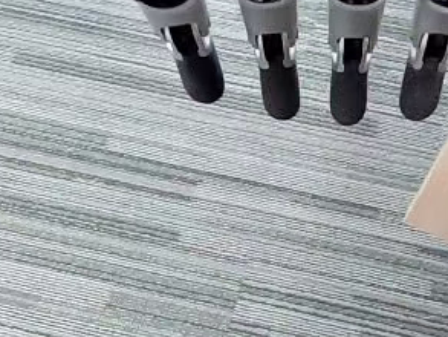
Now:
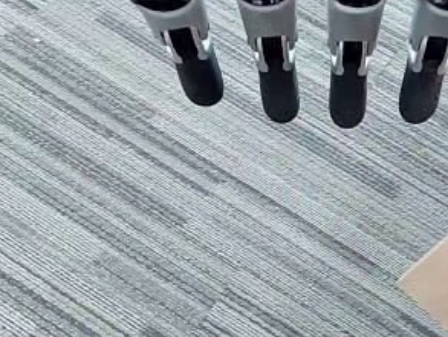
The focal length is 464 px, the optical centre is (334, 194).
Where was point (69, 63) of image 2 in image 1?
[4, 118]
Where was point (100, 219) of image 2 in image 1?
[96, 263]
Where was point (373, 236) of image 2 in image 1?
[367, 181]
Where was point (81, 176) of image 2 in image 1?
[61, 227]
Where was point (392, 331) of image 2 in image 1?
[415, 268]
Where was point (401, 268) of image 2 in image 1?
[404, 203]
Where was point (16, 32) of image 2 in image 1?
out of view
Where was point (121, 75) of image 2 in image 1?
[60, 111]
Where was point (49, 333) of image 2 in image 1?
out of view
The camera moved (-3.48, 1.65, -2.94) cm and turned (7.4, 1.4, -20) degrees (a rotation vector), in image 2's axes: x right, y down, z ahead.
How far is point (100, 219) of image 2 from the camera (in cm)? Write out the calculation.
Same point in image 1: (96, 263)
Lens distortion: small
Corrected for the turn = (96, 263) rotated by (-7.4, -1.4, 20) degrees = (58, 234)
Shift in x = 58 − 100 = -42 px
Pixels from centre = 58 − 334 = -276 px
Depth = (focal length × move right − pixels from centre × move ahead) ÷ shift = (464 × (-3.48) − (-276) × (-2.94)) ÷ (-42) = (-1614.72 − 811.44) ÷ (-42) = -2426.16 ÷ (-42) = 57.8 cm
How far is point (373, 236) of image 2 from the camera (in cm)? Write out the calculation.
Same point in image 1: (367, 181)
Lens distortion: small
Corrected for the turn = (367, 181) rotated by (-7.4, -1.4, 20) degrees = (348, 250)
Shift in x = 348 − 373 = -25 px
Pixels from centre = 348 − 334 = 14 px
Depth = (focal length × move right − pixels from centre × move ahead) ÷ shift = (464 × (-3.48) − 14 × (-2.94)) ÷ (-25) = (-1614.72 − (-41.16)) ÷ (-25) = -1573.56 ÷ (-25) = 62.9 cm
